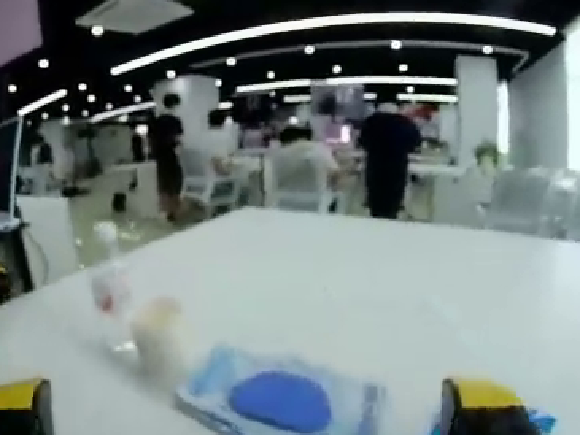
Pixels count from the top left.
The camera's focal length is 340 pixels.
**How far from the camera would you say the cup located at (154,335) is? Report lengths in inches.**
13

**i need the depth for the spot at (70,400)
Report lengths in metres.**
0.29

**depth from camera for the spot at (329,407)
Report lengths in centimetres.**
31

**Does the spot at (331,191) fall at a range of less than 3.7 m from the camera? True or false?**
true

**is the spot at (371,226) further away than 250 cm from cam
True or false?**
false

